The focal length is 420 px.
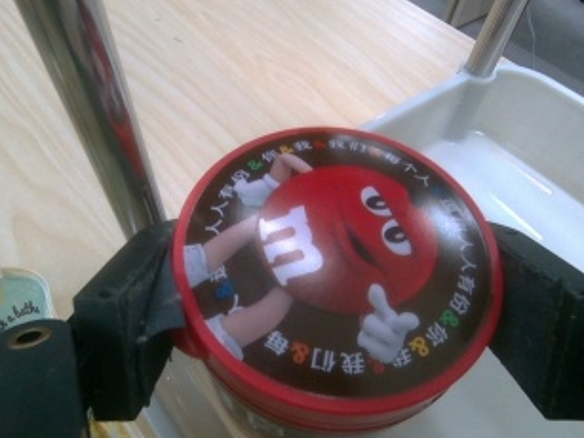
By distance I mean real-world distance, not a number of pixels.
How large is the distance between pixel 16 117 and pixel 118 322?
25.1cm

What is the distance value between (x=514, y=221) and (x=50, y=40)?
0.192 metres

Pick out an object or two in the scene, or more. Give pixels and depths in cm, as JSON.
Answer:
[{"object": "round candy tin", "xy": [339, 275], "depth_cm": 7.5}, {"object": "chrome post", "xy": [88, 103], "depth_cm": 7.1}]

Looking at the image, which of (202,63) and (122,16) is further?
(122,16)

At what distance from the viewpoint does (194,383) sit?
0.553 ft

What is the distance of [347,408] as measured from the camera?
6.5cm

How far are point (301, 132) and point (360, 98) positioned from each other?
0.213 m

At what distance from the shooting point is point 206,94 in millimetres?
280

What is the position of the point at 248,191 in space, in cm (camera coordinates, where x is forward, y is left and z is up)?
(8.4, 0.9, 0.6)

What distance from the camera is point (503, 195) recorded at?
199mm

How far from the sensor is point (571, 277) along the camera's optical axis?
7.1 cm

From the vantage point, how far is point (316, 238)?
0.079m

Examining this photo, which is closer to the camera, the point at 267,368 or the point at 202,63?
the point at 267,368

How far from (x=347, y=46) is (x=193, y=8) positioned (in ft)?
0.437

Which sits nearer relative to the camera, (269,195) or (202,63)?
(269,195)

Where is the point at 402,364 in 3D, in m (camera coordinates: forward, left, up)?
(0.069, -0.018, -0.024)

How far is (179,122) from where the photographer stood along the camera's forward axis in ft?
0.858

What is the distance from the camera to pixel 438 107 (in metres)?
0.191
